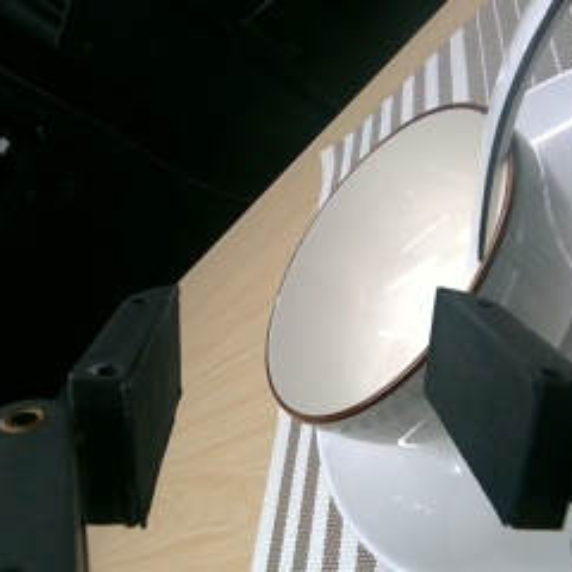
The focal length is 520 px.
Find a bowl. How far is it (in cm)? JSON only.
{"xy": [387, 246], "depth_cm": 21.3}
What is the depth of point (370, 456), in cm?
21.3
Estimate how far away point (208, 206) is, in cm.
174.1
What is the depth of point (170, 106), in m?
1.539
